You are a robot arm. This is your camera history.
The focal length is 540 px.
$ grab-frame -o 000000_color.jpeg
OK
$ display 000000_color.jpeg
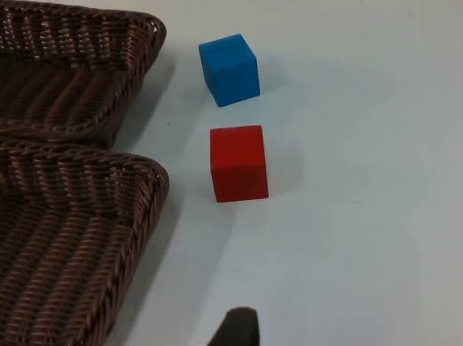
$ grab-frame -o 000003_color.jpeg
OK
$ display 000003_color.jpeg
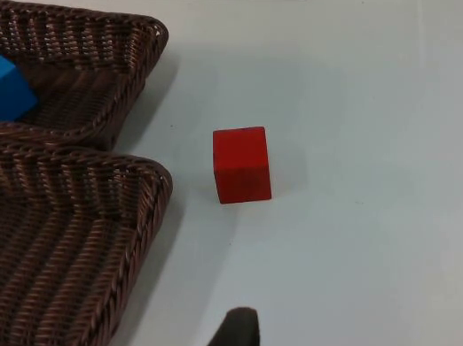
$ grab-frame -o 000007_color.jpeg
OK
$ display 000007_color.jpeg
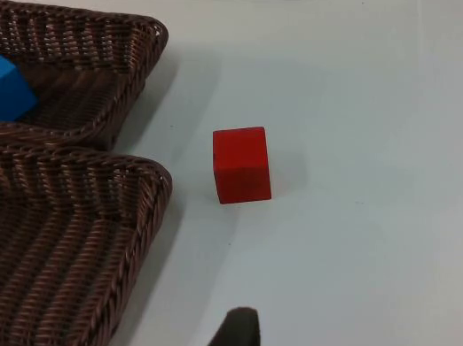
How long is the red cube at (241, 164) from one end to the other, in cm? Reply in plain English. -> Best guess, 6.8 cm.
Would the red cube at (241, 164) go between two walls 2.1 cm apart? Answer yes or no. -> No.
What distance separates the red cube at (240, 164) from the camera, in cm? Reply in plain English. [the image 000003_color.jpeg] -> 46.3 cm.
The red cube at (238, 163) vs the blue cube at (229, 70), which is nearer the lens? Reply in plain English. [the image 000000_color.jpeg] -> Pretty sure it's the red cube.
